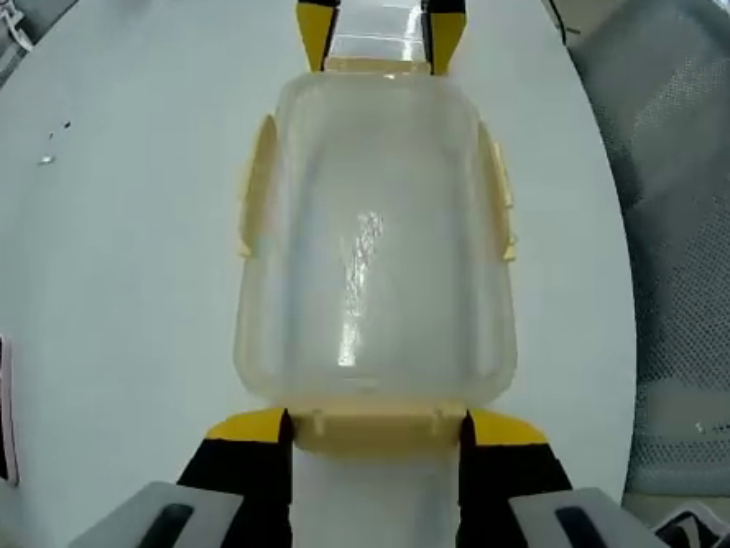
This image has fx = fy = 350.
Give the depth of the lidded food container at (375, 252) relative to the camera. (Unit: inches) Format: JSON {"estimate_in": 7.6}
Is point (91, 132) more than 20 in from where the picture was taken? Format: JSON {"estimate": false}
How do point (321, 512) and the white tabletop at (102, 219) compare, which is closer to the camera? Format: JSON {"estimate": "point (321, 512)"}
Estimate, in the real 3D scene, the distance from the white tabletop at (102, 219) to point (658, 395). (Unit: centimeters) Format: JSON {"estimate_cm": 46.2}
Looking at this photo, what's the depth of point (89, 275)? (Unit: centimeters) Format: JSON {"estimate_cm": 22.2}
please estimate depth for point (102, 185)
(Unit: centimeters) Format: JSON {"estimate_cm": 25.0}
